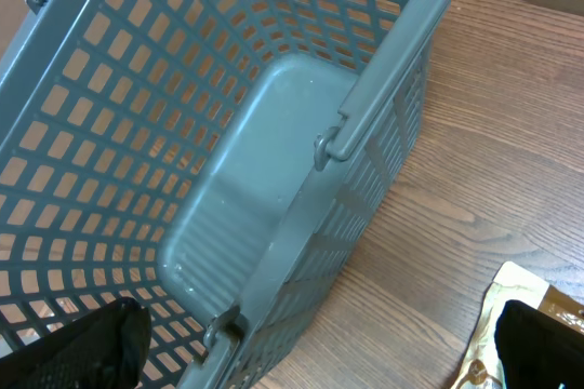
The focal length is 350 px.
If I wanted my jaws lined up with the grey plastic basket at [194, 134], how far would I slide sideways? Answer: 5.9 inches to the left.
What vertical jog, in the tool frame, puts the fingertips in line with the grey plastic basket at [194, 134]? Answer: 2.1 inches down.
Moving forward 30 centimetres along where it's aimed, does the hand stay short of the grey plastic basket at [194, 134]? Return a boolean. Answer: True
